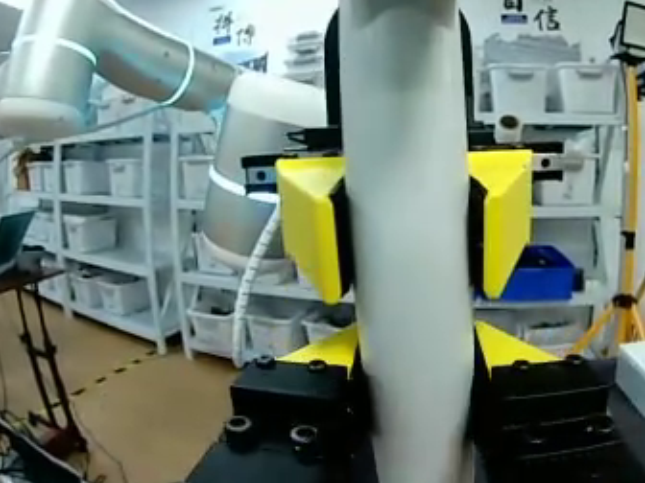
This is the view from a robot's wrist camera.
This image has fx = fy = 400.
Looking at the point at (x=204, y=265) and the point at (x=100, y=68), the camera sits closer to the point at (x=100, y=68).
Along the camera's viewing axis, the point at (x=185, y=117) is 2.21 meters out.
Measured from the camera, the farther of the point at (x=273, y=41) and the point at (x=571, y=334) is the point at (x=273, y=41).
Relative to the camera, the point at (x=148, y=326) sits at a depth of 2.56 meters.
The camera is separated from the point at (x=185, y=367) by 2.27 meters.
